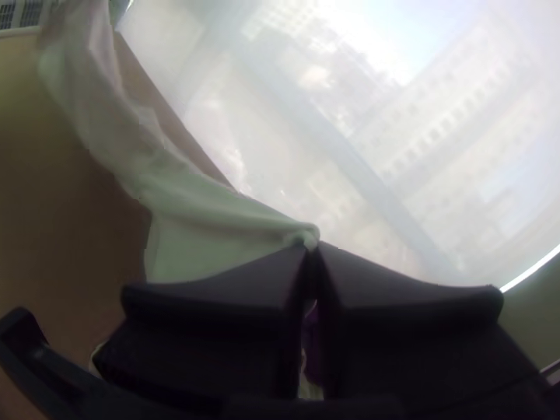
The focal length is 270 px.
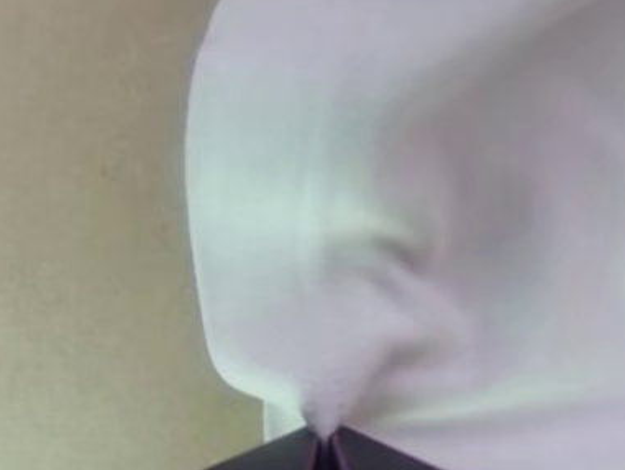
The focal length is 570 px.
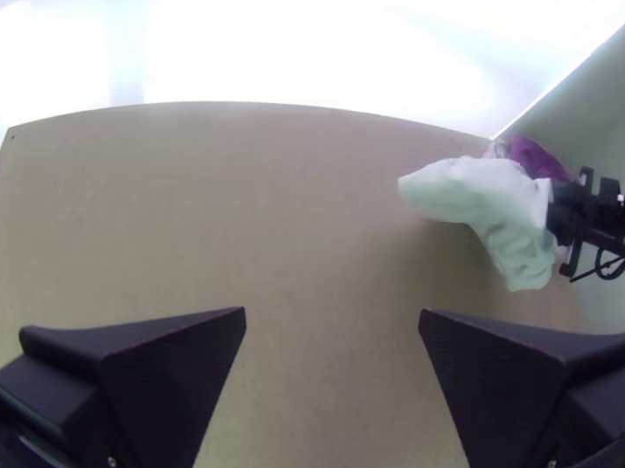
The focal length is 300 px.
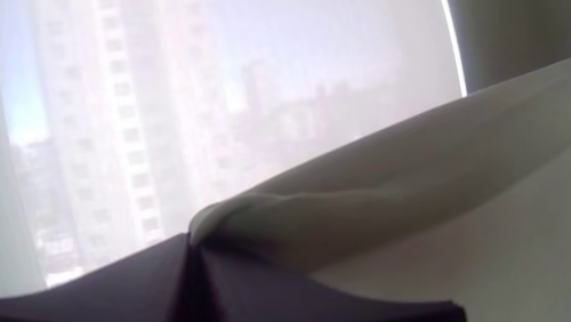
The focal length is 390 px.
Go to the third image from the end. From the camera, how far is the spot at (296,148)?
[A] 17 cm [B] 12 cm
B
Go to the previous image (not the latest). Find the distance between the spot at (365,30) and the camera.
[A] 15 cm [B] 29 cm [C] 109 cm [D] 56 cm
D
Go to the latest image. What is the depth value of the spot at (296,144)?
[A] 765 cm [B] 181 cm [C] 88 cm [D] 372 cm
C
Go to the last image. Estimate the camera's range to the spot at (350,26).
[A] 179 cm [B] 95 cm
B
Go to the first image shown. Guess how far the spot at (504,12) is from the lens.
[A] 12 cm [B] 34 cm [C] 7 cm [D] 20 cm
B
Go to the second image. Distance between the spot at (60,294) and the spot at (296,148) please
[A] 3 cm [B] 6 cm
B
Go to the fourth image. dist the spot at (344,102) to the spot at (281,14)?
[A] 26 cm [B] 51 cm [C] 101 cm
A
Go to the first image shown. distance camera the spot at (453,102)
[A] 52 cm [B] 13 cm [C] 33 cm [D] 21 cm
A
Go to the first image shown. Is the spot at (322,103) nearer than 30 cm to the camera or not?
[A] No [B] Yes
A
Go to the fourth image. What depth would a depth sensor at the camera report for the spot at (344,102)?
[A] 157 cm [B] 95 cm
B
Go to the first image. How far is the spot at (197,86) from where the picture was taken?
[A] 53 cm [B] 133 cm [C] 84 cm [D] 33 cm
C
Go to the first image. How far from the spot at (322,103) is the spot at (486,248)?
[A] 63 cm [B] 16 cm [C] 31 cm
A
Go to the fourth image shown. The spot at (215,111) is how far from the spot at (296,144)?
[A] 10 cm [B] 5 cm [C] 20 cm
C
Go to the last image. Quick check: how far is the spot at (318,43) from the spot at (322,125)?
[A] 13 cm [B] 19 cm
B
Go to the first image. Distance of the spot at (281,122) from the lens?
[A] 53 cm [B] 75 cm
B
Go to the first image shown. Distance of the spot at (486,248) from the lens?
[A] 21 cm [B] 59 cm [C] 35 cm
B
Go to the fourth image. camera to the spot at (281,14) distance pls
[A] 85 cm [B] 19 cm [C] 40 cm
A
